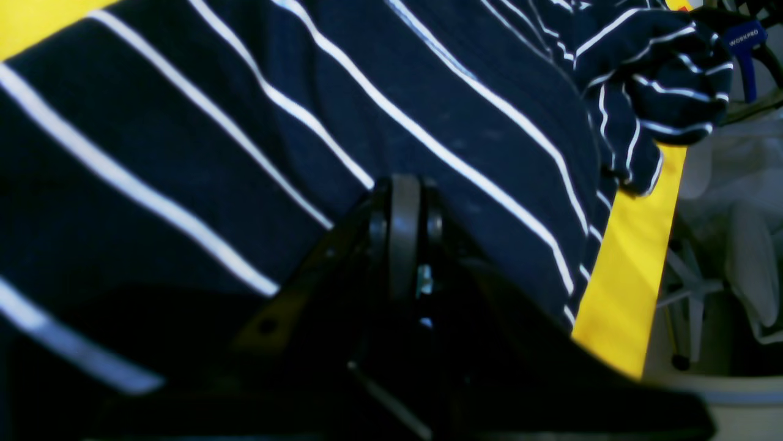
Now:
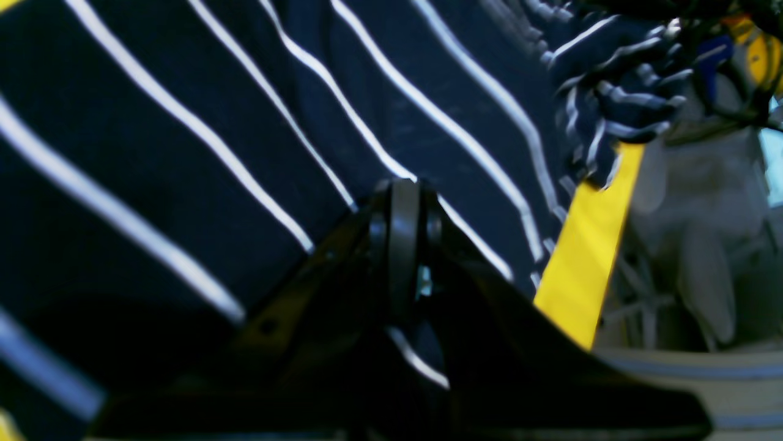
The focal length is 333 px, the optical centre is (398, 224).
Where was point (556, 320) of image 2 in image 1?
[595, 355]
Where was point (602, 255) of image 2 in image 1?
[648, 271]
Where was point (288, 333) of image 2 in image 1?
on the gripper
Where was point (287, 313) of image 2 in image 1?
on the gripper
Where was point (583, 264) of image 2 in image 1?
[626, 284]
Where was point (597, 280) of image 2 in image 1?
[641, 302]
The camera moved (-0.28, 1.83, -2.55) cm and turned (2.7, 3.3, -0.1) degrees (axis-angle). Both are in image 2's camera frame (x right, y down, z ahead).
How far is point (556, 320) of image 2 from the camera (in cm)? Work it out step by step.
Same point in image 1: (595, 355)
Lens distortion: small
Without the rotation = (595, 355) rotated by (-2.7, -3.3, 0.1) degrees = (573, 369)
Shift in y = 369 - 320 = 49 px
Pixels from centre = 369 - 224 = 145 px
Depth = (focal length * move down - pixels from centre * move ahead) / shift = (333 * 1.83 - 145 * (-2.55)) / 49 = (609.39 - (-369.75)) / 49 = 979.14 / 49 = 20.0 cm
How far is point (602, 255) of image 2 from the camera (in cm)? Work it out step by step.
Same point in image 1: (648, 271)
Lens distortion: small
Without the rotation = (648, 271) rotated by (-2.7, -3.3, 0.1) degrees = (621, 285)
Shift in y = 285 - 255 = 30 px
Pixels from centre = 285 - 224 = 61 px
Depth = (focal length * move down - pixels from centre * move ahead) / shift = (333 * 1.83 - 61 * (-2.55)) / 30 = (609.39 - (-155.55)) / 30 = 764.94 / 30 = 25.5 cm
